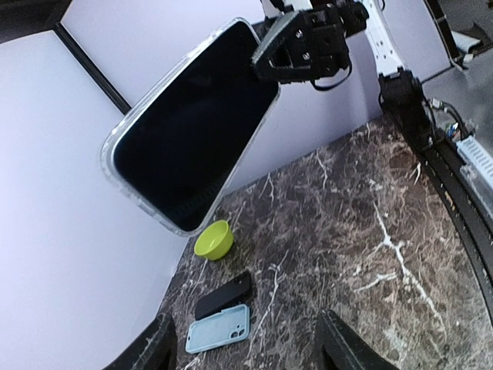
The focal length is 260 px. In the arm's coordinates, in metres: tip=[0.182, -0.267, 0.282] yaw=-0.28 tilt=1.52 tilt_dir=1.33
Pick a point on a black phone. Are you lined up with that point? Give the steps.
Black phone: pixel (177, 156)
Spot straight below the gripper: below the picture
Offset right in the picture: about -0.005 m
Offset up in the picture: about 0.070 m
Picture right, in the arm's axes = (cos(yaw), sin(yaw)) = (cos(-0.28), sin(-0.28)) = (0.961, -0.276)
Picture up, in the arm's axes = (-sin(yaw), cos(yaw)) = (0.276, 0.961)
Move = offset right * picture right + offset up * picture up = -0.005 * (0.961, -0.276) + 0.070 * (0.276, 0.961) = (0.015, 0.069) m
Goal = tip + move = (0.182, -0.267) + (0.015, 0.069) = (0.197, -0.198) m
Length of the move = sqrt(0.015^2 + 0.069^2) = 0.071 m
Lined up (within 0.02 m)? 0.071 >= 0.02, so no
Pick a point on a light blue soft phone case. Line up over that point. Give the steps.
Light blue soft phone case: pixel (225, 327)
Spot straight below the gripper: below the picture
Offset right in the picture: about -0.241 m
Offset up in the picture: about 0.218 m
Picture right, in the arm's axes = (cos(yaw), sin(yaw)) = (cos(-0.28), sin(-0.28)) = (0.961, -0.276)
Picture up, in the arm's axes = (-sin(yaw), cos(yaw)) = (0.276, 0.961)
Move = offset right * picture right + offset up * picture up = -0.241 * (0.961, -0.276) + 0.218 * (0.276, 0.961) = (-0.171, 0.276) m
Goal = tip + move = (0.182, -0.267) + (-0.171, 0.276) = (0.011, 0.009) m
Length of the move = sqrt((-0.171)^2 + 0.276^2) = 0.325 m
Lined up before moving (within 0.02 m)? 0.325 >= 0.02, so no
